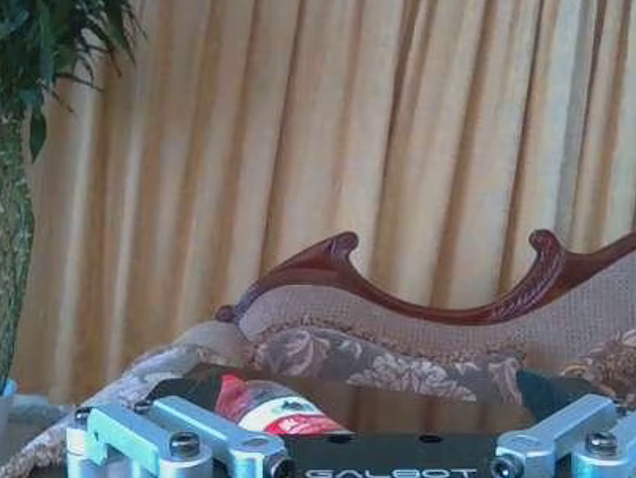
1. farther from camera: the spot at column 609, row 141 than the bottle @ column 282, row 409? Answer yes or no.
Yes
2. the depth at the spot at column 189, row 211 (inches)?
The spot at column 189, row 211 sits about 93.0 in away.
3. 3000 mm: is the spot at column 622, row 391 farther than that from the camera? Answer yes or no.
No
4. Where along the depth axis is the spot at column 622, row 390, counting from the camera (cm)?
Somewhere near 144.8 cm.
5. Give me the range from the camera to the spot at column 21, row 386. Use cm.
I'd say 240.1 cm.
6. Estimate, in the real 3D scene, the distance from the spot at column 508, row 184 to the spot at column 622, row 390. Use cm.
Straight line: 96.5 cm.
